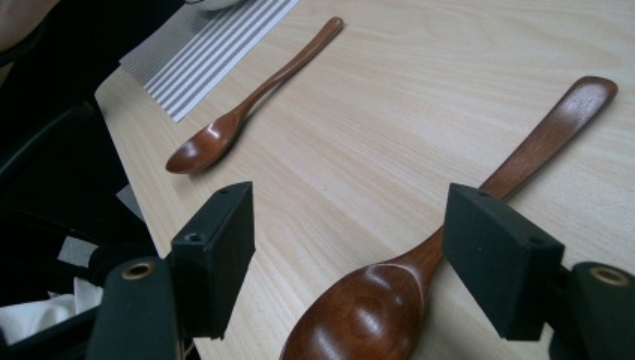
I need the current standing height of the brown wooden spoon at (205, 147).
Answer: 1.6 centimetres
